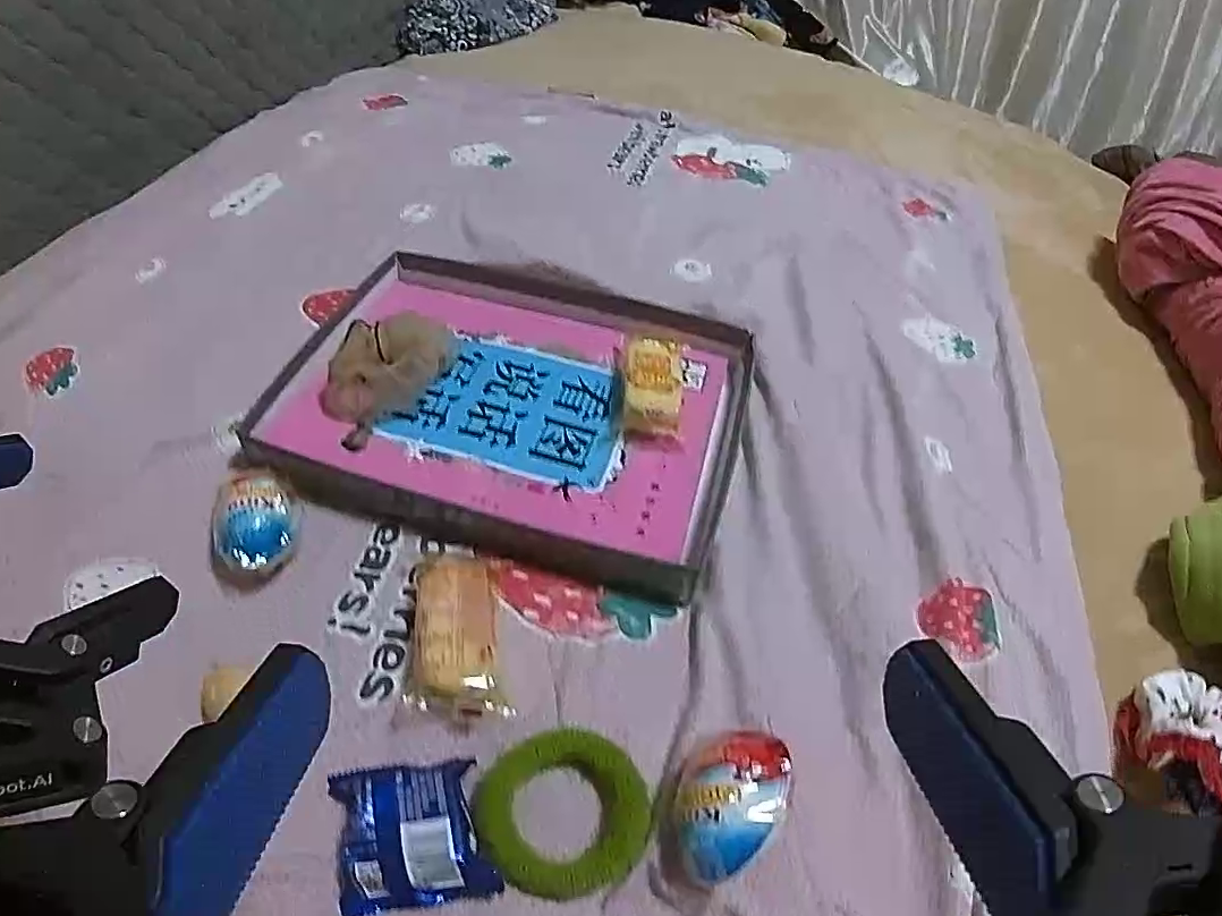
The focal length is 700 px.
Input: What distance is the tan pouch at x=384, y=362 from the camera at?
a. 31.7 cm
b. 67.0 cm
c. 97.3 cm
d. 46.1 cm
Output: d
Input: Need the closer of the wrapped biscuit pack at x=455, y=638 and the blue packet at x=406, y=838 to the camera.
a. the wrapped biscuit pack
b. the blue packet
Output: b
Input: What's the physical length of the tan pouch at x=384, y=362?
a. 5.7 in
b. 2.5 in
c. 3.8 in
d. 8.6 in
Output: c
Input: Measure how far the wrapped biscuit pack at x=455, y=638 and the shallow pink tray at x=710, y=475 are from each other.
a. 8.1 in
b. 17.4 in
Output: a
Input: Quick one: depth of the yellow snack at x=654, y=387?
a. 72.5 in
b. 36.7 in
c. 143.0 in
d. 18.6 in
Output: d
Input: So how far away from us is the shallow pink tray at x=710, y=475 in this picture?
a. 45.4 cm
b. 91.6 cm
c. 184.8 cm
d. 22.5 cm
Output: a
